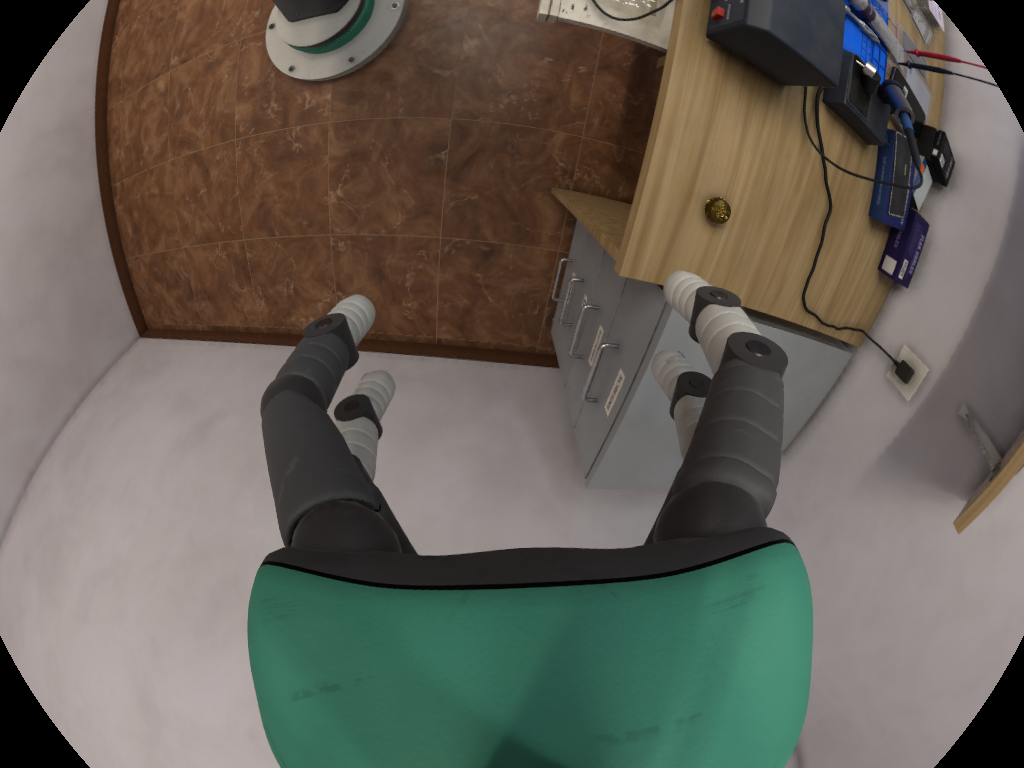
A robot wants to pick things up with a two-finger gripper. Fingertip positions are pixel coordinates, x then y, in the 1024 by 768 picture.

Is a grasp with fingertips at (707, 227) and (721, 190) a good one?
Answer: Yes

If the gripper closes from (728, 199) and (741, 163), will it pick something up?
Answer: No

